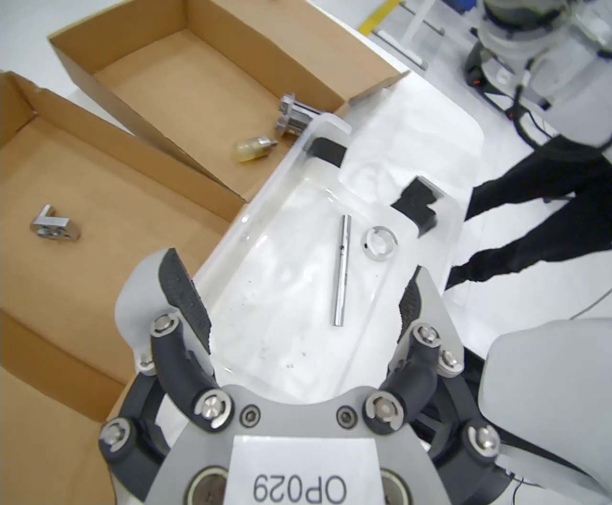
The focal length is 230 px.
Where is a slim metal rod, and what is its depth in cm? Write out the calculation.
Position in the image: (345, 239)
Edge pixels: (338, 326), (346, 214)
Apparent span = √((346 − 338)² + (326 − 214)²) = 112 px
Physical span ≈ 15.2 cm
Depth = focal length × physical span / apparent span = 230 × 15.2 / 112 = 31.2 cm
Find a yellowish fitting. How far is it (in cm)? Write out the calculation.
Position in the image: (254, 148)
Edge pixels: (234, 153), (277, 142)
Apparent span = √((277 − 234)² + (153 − 142)²) = 44 px
Physical span ≈ 6.1 cm
Depth = focal length × physical span / apparent span = 230 × 6.1 / 44 = 31.9 cm
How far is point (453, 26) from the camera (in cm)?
199.2
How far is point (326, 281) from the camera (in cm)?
29.4
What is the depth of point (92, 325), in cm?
21.4
